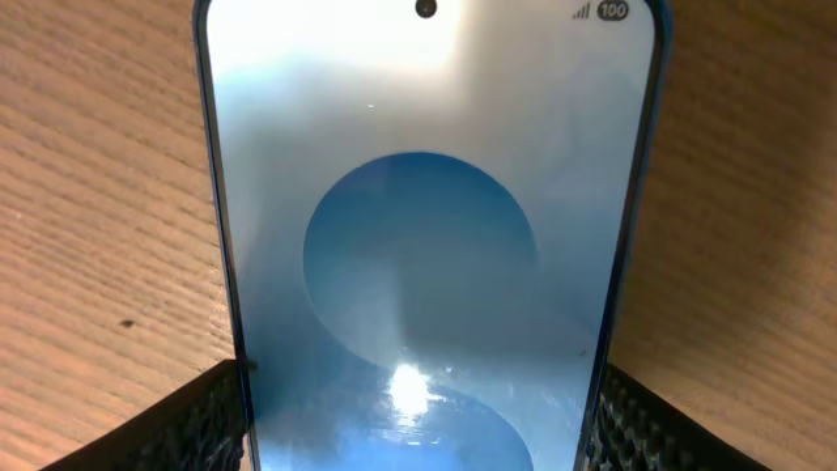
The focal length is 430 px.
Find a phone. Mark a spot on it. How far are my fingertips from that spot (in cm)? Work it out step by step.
Where the fingertips would meet: pixel (417, 386), depth ~ 9.5 cm
Phone: pixel (428, 124), depth ~ 7.2 cm
Forward = object depth - fingertip depth = 7.2 - 9.5 = -2.3 cm
Right of the fingertips ~ 0.2 cm
Down from the fingertips ~ -5.3 cm
Total distance = sqrt(forward**2 + right**2 + down**2) = sqrt((-2.3)**2 + 0.2**2 + (-5.3)**2) = 5.8 cm
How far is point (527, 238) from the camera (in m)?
0.08
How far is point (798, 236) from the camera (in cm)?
8.3
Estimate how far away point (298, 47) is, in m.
0.07
